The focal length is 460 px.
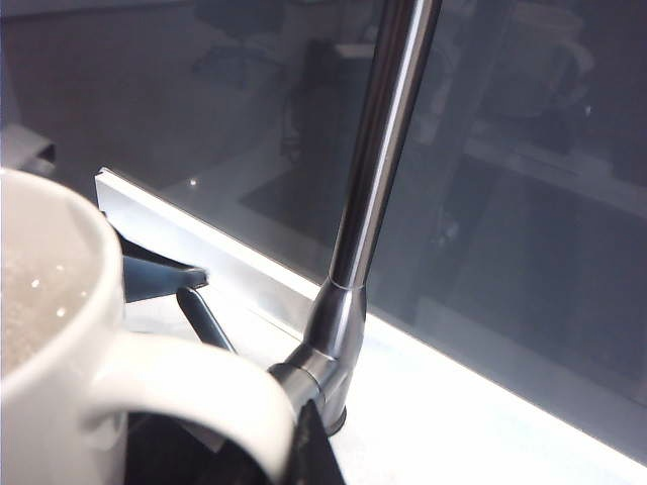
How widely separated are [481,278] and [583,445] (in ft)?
0.441

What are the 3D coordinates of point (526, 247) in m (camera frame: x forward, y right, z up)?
(0.285, 0.122, -0.004)

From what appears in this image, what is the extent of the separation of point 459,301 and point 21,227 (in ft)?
0.919

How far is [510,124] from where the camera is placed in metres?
0.256

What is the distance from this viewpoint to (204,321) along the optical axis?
10.23 inches

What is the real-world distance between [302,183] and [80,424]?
0.923 feet

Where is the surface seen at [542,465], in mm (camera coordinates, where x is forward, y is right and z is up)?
(332, 153, -161)

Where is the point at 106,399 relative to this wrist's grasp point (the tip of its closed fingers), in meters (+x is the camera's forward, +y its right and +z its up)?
(-0.016, -0.029, 0.010)

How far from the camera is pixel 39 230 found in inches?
4.16

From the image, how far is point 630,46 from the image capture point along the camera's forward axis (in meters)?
0.212

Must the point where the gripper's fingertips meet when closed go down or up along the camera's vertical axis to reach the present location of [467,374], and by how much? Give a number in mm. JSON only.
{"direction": "down", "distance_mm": 65}

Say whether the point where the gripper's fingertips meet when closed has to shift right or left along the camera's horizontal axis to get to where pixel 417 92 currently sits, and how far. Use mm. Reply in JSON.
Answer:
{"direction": "right", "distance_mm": 45}

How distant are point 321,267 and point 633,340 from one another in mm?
219

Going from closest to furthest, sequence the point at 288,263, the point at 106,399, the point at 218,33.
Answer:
the point at 106,399, the point at 218,33, the point at 288,263

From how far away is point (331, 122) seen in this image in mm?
313

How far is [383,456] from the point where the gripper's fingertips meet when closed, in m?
0.282

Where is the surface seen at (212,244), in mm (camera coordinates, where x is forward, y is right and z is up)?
(428, -109, -3)

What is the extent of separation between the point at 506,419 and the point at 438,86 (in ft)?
0.780

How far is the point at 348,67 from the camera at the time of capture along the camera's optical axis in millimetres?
287

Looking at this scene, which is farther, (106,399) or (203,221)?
(203,221)

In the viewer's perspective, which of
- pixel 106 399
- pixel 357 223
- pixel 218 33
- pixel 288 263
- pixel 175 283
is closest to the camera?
pixel 106 399

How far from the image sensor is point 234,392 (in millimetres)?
80

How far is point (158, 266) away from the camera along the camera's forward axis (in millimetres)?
273

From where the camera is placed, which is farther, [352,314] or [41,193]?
[352,314]

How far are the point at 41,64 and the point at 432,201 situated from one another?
40.9cm

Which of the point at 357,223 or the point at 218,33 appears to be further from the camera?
the point at 218,33

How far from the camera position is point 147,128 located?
0.416m
